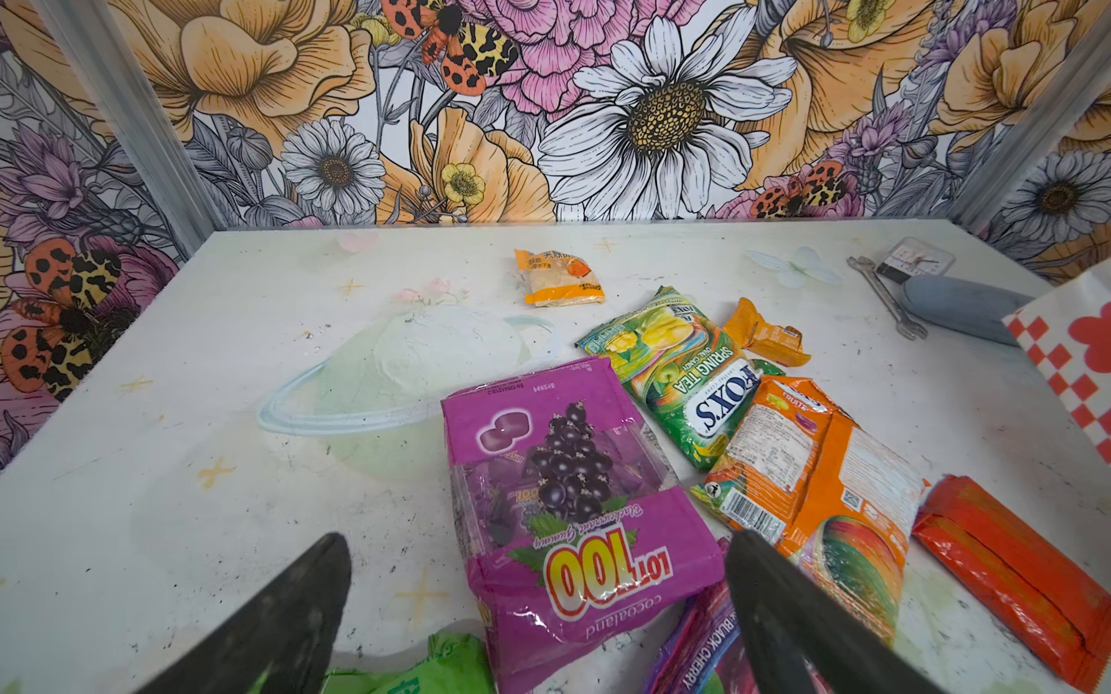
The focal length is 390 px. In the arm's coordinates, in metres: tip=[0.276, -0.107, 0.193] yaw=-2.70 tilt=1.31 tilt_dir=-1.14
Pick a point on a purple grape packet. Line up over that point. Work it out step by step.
Purple grape packet: at (565, 480)
Going straight down, the gripper lands at: (524, 678)
Gap right in the picture ≈ 0.021 m
Gap up in the picture ≈ 0.082 m
Picture right, in the arm's axes = (cos(yaw), sin(yaw)) = (cos(-2.70), sin(-2.70)) = (-0.904, -0.427)
Picture up, in the arm's axes = (-sin(yaw), cos(yaw)) = (0.427, -0.904)
Move = gap right * picture right + gap up * picture up = 0.021 * (-0.904, -0.427) + 0.082 * (0.427, -0.904) = (0.016, -0.083) m
Target = tip + move = (0.276, -0.107) + (0.016, -0.083) = (0.292, -0.190) m
Distance to move = sqrt(0.016^2 + (-0.083)^2) = 0.085 m
Lined up to begin with (within 0.02 m)? 0.085 >= 0.02, so no
